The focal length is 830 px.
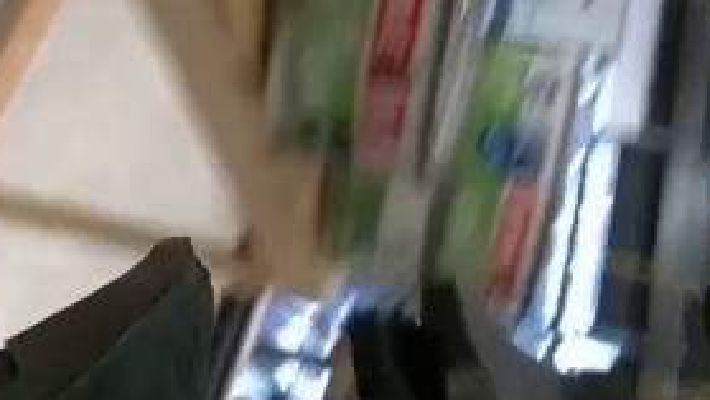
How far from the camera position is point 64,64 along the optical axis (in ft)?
1.42

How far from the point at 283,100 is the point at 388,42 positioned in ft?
0.08

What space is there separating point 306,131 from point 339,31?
0.02 meters

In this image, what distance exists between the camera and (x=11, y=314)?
44.0 centimetres

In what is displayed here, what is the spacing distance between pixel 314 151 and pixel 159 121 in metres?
0.43

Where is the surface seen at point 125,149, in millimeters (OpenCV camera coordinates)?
(-147, -33, 535)

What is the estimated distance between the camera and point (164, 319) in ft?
0.29

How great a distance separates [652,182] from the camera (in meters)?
3.02

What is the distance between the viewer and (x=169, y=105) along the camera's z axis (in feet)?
1.95

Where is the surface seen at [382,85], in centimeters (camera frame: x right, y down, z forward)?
(0.5, -2.2, 15.9)

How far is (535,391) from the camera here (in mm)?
164

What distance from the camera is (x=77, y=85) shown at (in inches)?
17.78

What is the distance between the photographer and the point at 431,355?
159mm

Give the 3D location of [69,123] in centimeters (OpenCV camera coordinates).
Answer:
(-15.6, -4.2, 45.5)

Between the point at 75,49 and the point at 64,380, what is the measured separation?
40.4cm

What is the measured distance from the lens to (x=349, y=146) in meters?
0.17
